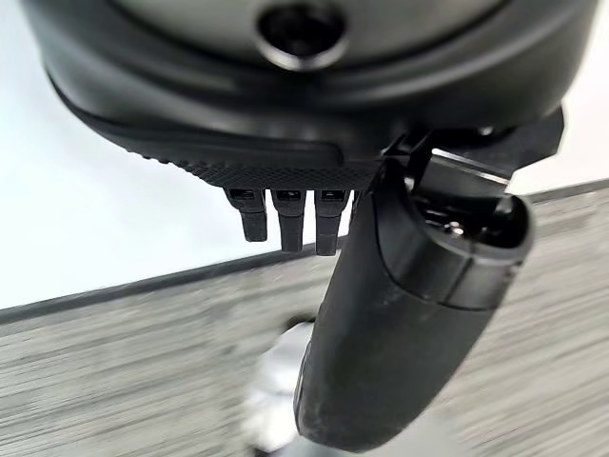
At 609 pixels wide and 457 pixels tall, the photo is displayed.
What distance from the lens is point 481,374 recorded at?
652 millimetres

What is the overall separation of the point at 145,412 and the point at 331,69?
2.200ft

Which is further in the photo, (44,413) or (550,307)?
(550,307)

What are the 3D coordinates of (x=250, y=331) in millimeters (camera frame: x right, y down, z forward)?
(-139, 192, 593)

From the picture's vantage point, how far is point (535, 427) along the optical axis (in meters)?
0.645

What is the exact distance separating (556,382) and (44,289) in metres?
1.097

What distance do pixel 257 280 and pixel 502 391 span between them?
1.988 feet

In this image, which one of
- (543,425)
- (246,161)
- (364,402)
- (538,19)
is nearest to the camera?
(538,19)

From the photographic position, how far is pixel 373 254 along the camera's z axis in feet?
0.219

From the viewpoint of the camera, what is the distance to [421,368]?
73 millimetres

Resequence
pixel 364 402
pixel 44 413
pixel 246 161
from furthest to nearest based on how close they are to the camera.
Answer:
1. pixel 44 413
2. pixel 364 402
3. pixel 246 161

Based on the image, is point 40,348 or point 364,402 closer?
point 364,402

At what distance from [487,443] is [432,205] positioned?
0.784 m

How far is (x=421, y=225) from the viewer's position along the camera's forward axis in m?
0.058

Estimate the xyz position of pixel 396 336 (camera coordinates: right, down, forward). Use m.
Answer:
(0.019, 0.024, 0.070)

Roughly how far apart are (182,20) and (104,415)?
69.2cm

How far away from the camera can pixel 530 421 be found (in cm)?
64.7

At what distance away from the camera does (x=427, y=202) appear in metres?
0.066

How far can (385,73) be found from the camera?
0.152 feet

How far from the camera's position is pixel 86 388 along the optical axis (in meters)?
0.519

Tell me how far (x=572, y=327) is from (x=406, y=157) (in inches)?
37.31

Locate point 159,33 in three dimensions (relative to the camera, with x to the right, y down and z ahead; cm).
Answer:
(-2.2, -2.9, 4.1)
